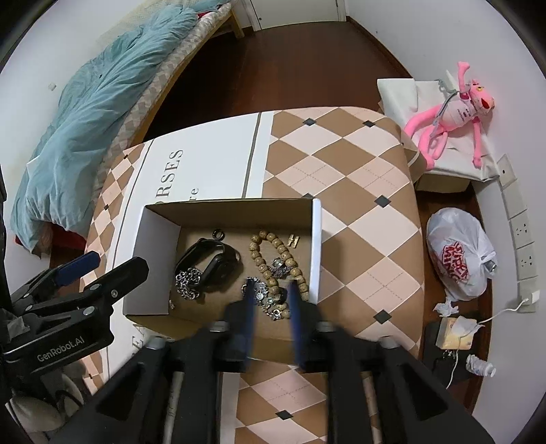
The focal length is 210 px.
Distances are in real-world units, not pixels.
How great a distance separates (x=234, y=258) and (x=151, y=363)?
0.16 m

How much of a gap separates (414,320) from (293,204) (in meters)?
0.17

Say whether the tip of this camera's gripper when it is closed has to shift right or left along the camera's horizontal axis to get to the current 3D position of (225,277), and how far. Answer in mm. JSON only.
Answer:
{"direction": "left", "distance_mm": 49}

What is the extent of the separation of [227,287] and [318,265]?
0.12m

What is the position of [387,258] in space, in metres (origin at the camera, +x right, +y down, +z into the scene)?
(0.116, 0.026, 0.187)

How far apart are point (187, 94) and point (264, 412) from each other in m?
1.61

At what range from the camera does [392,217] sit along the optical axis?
0.20m

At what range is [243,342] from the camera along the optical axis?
0.229 feet

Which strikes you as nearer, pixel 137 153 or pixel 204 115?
pixel 137 153

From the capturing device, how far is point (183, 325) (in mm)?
186

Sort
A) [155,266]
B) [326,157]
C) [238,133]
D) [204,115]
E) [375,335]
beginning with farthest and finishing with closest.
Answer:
[204,115], [238,133], [326,157], [155,266], [375,335]

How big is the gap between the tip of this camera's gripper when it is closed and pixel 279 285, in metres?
0.08

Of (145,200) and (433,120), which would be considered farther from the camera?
(433,120)

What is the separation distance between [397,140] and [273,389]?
0.33 meters

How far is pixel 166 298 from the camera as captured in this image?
0.23m

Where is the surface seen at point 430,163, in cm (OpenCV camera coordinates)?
(37.9, -16.4, 37.5)

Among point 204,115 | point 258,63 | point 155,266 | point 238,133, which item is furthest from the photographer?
point 258,63

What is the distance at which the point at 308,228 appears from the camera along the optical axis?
0.21m

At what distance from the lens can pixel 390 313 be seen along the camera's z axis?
17.0cm

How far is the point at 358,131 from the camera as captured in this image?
0.24 meters

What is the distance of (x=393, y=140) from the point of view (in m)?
0.22

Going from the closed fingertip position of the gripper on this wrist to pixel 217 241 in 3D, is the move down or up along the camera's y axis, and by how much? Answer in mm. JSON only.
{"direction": "up", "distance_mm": 27}

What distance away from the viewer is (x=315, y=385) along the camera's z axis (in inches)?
6.54

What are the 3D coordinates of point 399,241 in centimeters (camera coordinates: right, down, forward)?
(13.2, 1.0, 18.7)

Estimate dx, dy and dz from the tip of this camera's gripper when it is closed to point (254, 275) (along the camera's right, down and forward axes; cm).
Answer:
(-1.8, 0.8, 8.6)

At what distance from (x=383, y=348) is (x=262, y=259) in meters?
0.16

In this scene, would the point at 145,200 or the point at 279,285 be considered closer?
the point at 279,285
